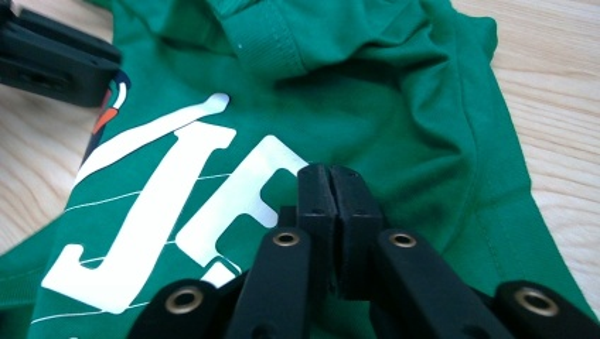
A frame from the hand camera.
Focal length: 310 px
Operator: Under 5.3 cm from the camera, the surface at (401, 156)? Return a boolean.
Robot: false
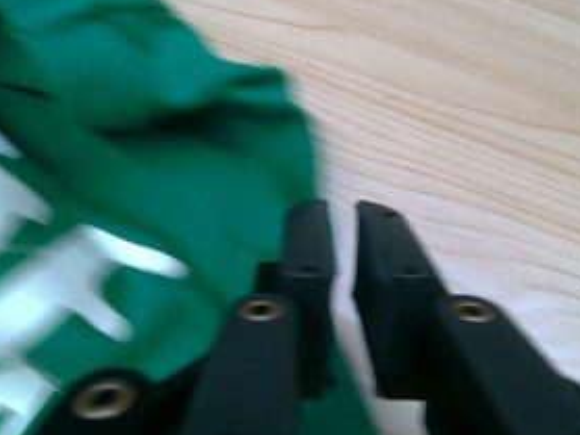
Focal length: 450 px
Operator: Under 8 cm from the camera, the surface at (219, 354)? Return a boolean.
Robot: true
